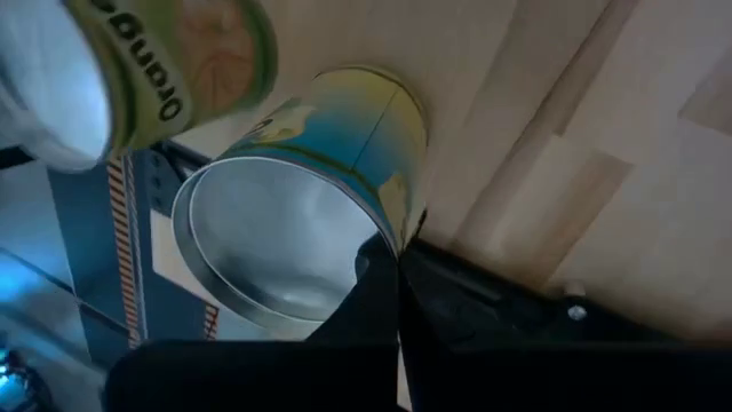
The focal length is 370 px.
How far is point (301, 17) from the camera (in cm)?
18.5
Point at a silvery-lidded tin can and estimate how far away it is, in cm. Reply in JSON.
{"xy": [263, 228], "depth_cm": 14.3}
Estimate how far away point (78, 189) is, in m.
1.779
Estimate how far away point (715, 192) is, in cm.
19.5
